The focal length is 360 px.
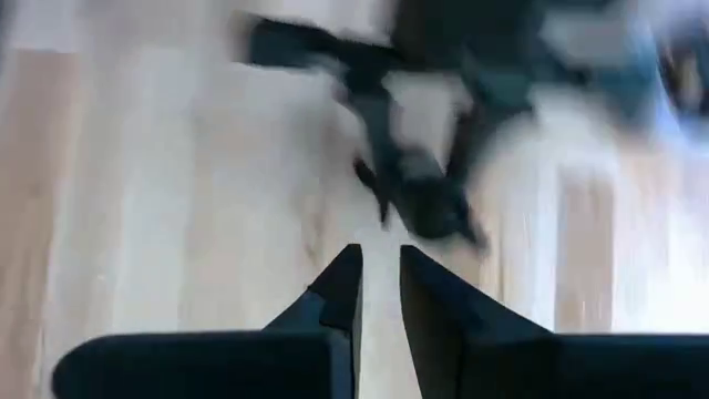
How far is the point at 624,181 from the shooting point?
268 millimetres

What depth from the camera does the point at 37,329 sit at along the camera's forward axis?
233 millimetres

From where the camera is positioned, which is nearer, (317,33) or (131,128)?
(317,33)

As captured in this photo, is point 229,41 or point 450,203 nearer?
point 450,203

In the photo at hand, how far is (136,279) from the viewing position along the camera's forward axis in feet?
0.786

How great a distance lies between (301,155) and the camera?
9.95 inches

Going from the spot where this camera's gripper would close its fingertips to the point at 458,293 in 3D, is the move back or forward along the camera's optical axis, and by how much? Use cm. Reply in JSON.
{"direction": "back", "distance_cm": 3.5}

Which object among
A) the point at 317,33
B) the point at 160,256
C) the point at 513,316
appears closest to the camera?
the point at 513,316

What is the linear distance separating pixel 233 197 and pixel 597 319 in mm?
275

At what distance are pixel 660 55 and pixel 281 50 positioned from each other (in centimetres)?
26.7

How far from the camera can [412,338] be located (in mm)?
89

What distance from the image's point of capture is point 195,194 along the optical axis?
24.6cm

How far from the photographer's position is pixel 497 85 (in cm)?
15.3

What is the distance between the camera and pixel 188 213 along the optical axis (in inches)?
9.64

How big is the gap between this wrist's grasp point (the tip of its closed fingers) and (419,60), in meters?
0.095

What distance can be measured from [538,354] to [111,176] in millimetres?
277

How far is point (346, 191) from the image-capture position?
25.3 centimetres

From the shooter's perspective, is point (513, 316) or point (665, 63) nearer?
point (513, 316)

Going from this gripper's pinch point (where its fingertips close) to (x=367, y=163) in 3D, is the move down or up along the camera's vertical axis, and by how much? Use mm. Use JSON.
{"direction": "up", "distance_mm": 44}

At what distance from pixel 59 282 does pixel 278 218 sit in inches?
5.86

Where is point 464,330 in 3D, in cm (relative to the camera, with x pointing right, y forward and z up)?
(1.8, 6.0, -2.2)

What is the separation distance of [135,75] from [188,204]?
0.097 metres

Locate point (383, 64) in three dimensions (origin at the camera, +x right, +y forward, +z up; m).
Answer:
(0.013, 0.163, 0.061)

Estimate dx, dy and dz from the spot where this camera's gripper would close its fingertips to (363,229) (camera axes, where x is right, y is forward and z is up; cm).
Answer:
(-0.4, 14.3, -0.2)

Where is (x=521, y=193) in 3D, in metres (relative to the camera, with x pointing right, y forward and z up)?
(0.121, 0.262, 0.005)

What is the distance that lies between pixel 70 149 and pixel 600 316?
15.38 inches

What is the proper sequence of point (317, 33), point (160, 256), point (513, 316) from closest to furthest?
point (513, 316) → point (317, 33) → point (160, 256)
